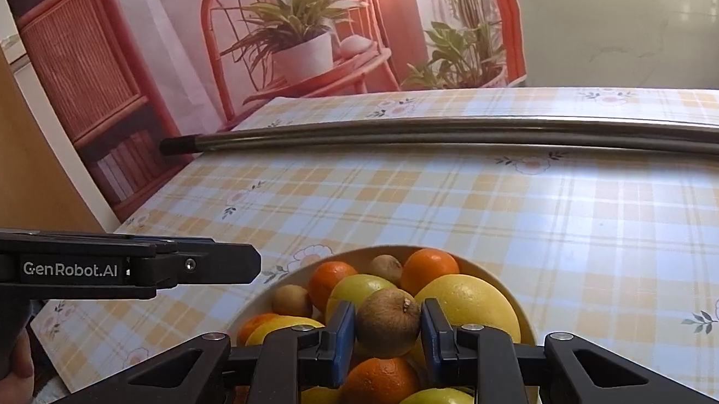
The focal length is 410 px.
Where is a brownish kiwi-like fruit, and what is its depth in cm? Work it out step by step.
Position in the image: (386, 318)
Edge pixels: (387, 288), (387, 358)
Apparent size = 358 - 288 = 70 px
Physical size ≈ 2.3 cm
Depth = focal length * physical size / apparent size = 410 * 2.3 / 70 = 13.5 cm
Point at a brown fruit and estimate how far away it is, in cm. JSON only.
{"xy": [289, 299], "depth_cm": 25.4}
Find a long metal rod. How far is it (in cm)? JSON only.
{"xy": [718, 141], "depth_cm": 26.5}
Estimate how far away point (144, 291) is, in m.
0.125
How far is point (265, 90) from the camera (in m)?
0.819
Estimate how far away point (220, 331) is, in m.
0.287
